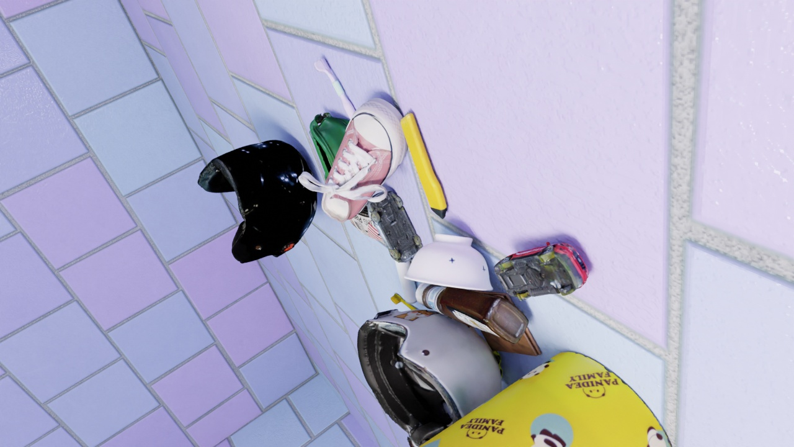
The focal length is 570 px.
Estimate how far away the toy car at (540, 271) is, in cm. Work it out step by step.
Edge pixels: (503, 286), (583, 260)
True span parallel to the image plane ≈ 9.0 cm
Span in pixels = √((583 - 503)² + (286 - 260)²) = 84 px
Depth = focal length × true span / span in pixels = 570 × 9.0 / 84 = 61.1 cm
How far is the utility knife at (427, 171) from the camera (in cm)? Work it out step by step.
Edge pixels: (404, 114), (444, 217)
True span parallel to the image plane ≈ 14.3 cm
Span in pixels = √((444 - 404)² + (217 - 114)²) = 110 px
Depth = focal length × true span / span in pixels = 570 × 14.3 / 110 = 74.1 cm
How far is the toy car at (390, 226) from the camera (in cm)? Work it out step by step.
Edge pixels: (380, 201), (411, 261)
True span parallel to the image plane ≈ 10.7 cm
Span in pixels = √((411 - 380)² + (261 - 201)²) = 68 px
Depth = focal length × true span / span in pixels = 570 × 10.7 / 68 = 89.7 cm
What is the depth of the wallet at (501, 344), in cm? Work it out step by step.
Edge pixels: (493, 292), (531, 355)
True span parallel to the image plane ≈ 10.5 cm
Span in pixels = √((531 - 493)² + (355 - 292)²) = 74 px
Depth = focal length × true span / span in pixels = 570 × 10.5 / 74 = 80.9 cm
